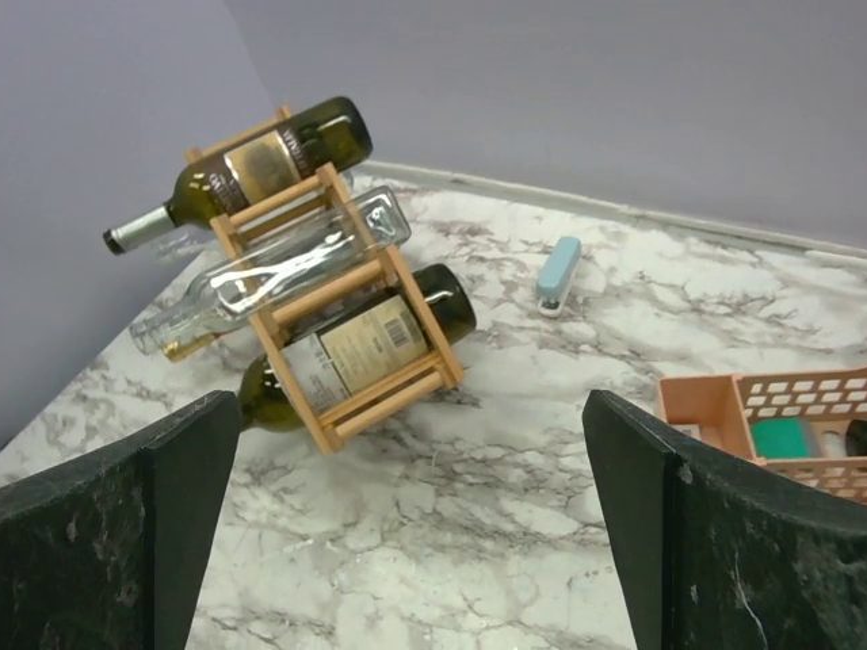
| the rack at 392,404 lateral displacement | 28 mm to the left |
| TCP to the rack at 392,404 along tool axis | 177 mm |
